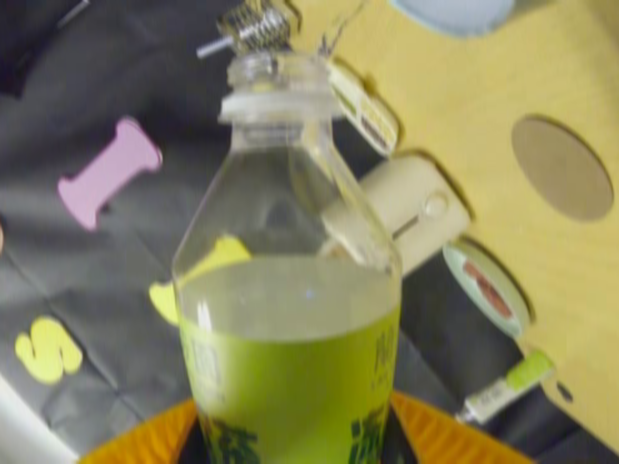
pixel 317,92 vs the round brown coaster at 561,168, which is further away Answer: Looks like the round brown coaster at 561,168.
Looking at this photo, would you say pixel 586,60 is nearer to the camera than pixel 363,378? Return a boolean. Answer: False
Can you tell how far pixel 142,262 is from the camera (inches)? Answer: Depth: 35.6 inches.
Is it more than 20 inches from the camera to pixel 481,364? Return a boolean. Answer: True
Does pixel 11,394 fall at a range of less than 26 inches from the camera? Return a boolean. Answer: False
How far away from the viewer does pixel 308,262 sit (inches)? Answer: 3.5 inches, roughly.
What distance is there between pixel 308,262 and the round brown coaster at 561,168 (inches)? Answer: Approximately 12.7 inches.
